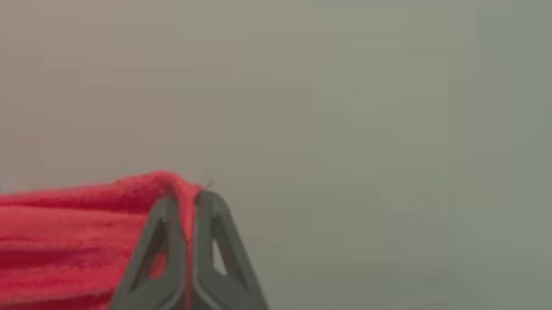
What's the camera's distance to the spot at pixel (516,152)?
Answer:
roughly 430 millimetres
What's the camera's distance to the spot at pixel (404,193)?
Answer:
roughly 447 millimetres
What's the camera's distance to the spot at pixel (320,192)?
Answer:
roughly 443 millimetres
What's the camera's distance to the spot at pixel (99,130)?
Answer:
roughly 396 millimetres
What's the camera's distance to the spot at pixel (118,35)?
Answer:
roughly 355 millimetres
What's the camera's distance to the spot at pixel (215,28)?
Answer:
roughly 358 millimetres
